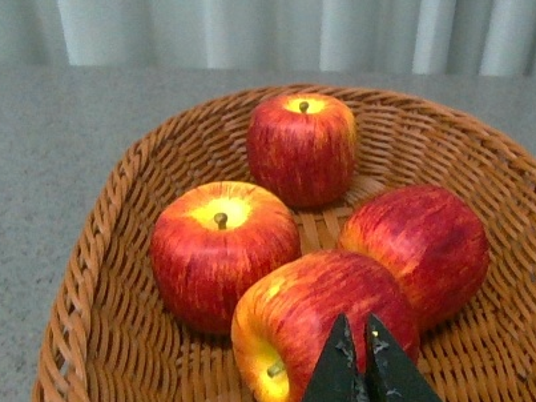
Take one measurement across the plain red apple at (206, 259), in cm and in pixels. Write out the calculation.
Physical size ≈ 7.0 cm
Endpoints: (165, 304), (269, 192)
Apparent size = √((269 − 165)² + (304 − 192)²) = 153 px
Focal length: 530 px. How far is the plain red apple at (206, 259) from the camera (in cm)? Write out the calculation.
Distance = focal length × physical size / apparent size = 530 × 7.0 / 153 = 24.2 cm
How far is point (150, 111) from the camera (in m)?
0.517
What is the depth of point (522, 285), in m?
0.270
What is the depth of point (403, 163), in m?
0.369
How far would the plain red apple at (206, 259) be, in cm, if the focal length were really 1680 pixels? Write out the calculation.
Distance = focal length × physical size / apparent size = 1680 × 7.0 / 153 = 76.9 cm
